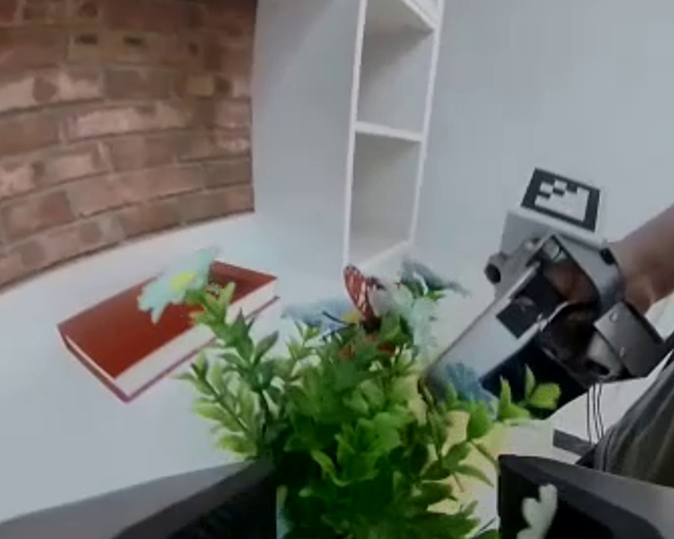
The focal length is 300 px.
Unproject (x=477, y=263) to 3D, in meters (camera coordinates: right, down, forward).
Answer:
(0.344, -0.021, 0.704)

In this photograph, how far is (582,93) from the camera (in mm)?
595

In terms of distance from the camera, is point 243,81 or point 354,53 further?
point 243,81

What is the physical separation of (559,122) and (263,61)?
718mm

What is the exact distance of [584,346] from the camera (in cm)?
15.3

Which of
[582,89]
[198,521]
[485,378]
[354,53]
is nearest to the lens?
[198,521]

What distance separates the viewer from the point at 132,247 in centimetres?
45.2

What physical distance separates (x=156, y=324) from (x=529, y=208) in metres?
0.381

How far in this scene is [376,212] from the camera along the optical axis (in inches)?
30.42

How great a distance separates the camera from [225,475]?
7.9cm

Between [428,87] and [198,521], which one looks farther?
[428,87]

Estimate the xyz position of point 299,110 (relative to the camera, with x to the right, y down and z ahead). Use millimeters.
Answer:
(-67, -266, 496)

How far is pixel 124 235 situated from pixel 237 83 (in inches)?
14.57

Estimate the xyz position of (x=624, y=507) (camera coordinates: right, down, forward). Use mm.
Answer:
(60, 50, 35)

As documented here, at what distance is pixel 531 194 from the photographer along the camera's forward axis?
0.586 ft

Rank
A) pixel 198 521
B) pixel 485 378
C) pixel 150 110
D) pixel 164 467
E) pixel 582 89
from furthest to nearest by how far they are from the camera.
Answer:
pixel 582 89
pixel 150 110
pixel 164 467
pixel 485 378
pixel 198 521

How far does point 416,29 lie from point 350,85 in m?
0.317

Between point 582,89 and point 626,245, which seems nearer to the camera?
point 626,245

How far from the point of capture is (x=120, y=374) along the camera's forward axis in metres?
0.254

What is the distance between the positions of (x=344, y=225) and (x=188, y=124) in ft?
1.179

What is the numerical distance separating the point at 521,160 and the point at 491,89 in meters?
0.208

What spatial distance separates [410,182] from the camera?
697 mm

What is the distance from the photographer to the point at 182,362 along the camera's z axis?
12.74 inches
